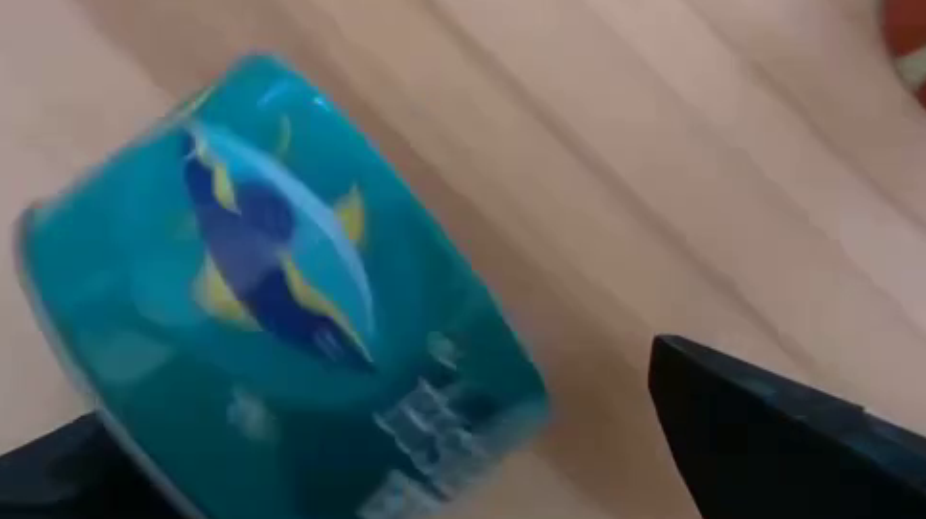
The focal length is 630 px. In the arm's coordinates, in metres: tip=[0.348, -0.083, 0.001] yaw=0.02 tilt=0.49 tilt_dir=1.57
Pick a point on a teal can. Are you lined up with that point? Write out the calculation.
Teal can: pixel (277, 324)
Going straight down, the gripper lands at: (459, 355)
Gap right in the picture ≈ -0.023 m
Gap up in the picture ≈ 0.004 m
Picture right, in the arm's axes = (cos(yaw), sin(yaw)) = (cos(0.02), sin(0.02)) = (1.000, 0.020)
Picture up, in the arm's axes = (-sin(yaw), cos(yaw)) = (-0.020, 1.000)
Move = gap right · picture right + gap up · picture up = -0.023 · (1.000, 0.020) + 0.004 · (-0.020, 1.000) = (-0.023, 0.004) m
Goal = tip + move = (0.348, -0.083) + (-0.023, 0.004) = (0.325, -0.079) m
Length of the move = √((-0.023)² + 0.004²) = 0.023 m
Lined up (within 0.02 m)? 0.023 ≥ 0.02, so no
